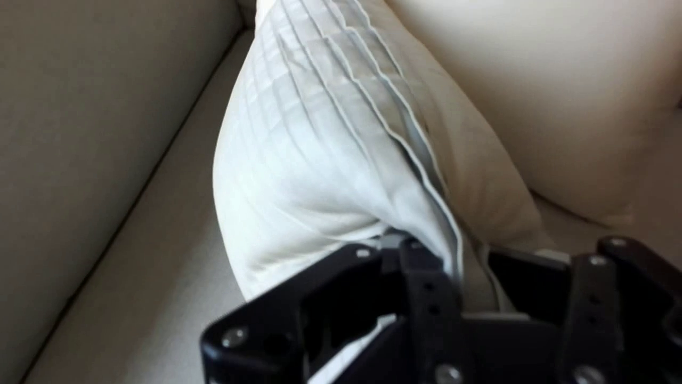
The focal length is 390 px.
[request] How far does the camera sit from pixel (111, 81)?
[reply] About 452 mm
[request] closer to camera: pixel (417, 240) or pixel (194, 42)?
[reply] Pixel (417, 240)
[request] In this photo, does pixel (626, 220) lie less than 600 mm from the point the shot was taken from?
[reply] Yes
[request] how far away is pixel (480, 265) from pixel (626, 220)
[reply] About 358 mm
